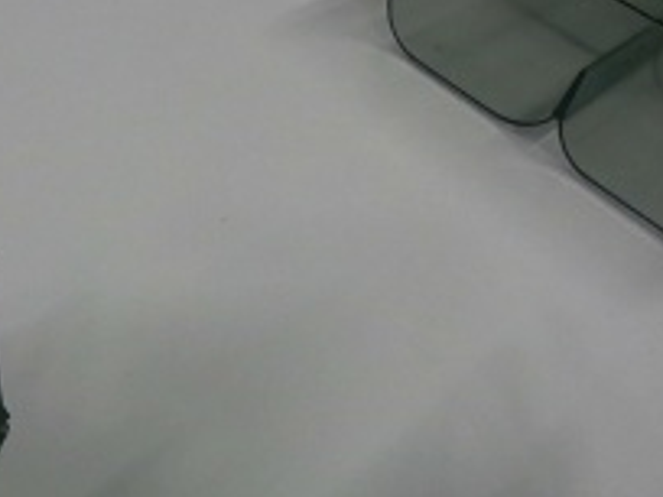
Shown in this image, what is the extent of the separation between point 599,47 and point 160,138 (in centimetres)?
10.8

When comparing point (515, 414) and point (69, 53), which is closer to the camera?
point (515, 414)

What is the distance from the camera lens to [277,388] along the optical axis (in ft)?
0.440

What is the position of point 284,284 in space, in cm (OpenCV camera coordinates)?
(-1.0, 0.8, 15.1)

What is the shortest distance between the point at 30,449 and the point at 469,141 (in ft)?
0.446

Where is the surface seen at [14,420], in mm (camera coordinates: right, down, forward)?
(-55, 30, 118)

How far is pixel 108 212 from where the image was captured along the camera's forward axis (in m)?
0.152

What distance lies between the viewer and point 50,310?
5.24 inches

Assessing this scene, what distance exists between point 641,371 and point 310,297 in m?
0.074

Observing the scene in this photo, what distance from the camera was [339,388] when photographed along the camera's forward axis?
0.451 ft

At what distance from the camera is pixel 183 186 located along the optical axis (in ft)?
0.531

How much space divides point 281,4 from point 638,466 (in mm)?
161

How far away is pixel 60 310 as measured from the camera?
134 mm

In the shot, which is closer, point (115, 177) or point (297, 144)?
point (115, 177)

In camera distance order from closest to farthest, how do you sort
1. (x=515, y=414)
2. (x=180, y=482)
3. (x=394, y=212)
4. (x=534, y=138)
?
(x=180, y=482)
(x=515, y=414)
(x=394, y=212)
(x=534, y=138)

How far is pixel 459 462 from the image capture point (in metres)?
0.133

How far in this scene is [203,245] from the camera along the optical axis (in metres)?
0.152

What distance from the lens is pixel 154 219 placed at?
0.504ft

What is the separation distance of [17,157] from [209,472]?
8.6 cm

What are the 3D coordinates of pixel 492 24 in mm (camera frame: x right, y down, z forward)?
(42, -59, 191)

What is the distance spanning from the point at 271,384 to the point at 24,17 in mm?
128

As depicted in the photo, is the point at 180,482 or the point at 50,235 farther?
the point at 50,235

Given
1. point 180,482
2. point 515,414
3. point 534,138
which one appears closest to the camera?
point 180,482
